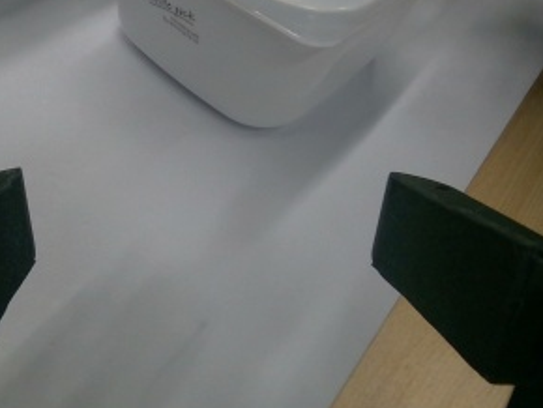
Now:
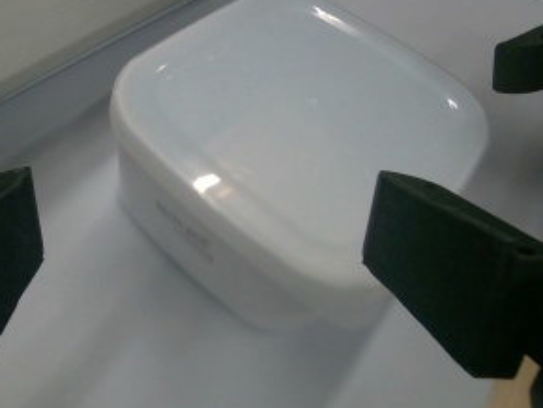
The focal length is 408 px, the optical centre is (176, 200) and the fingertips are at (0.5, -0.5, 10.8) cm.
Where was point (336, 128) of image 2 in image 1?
out of view
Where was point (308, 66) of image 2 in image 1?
out of view
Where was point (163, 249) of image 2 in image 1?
[158, 64]
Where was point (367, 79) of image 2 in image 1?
out of view
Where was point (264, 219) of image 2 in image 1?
out of view
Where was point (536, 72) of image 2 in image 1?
out of view
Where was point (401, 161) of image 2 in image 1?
out of view
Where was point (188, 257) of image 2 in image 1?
[178, 56]
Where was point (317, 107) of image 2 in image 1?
out of view
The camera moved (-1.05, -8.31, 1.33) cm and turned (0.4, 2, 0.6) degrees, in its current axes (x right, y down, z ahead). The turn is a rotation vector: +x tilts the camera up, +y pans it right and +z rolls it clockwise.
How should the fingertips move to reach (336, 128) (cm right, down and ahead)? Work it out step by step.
In image 1: out of view, so can't triangulate
Estimated depth: about 14.5 cm
Right of the camera = (x - centre x) * depth / focal length = (336 - 176) * 14.5 / 408 = 5.7 cm
Down from the camera = (y - centre y) * depth / focal length = (128 - 200) * 14.5 / 408 = -2.6 cm
From the fingertips = (right, down, depth) - fingertips = (5.7, -2.6, 14.5) - (0.5, -0.5, 10.8) = (5.2, -2.1, 3.7) cm
Between the fingers? no
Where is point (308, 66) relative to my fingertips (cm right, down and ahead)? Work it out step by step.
In image 1: out of view, so can't triangulate
Estimated depth: about 16.0 cm
Right of the camera = (x - centre x) * depth / focal length = (308 - 176) * 16.0 / 408 = 5.2 cm
Down from the camera = (y - centre y) * depth / focal length = (66 - 200) * 16.0 / 408 = -5.3 cm
From the fingertips = (right, down, depth) - fingertips = (5.2, -5.3, 16.0) - (0.5, -0.5, 10.8) = (4.7, -4.8, 5.2) cm
Between the fingers? no
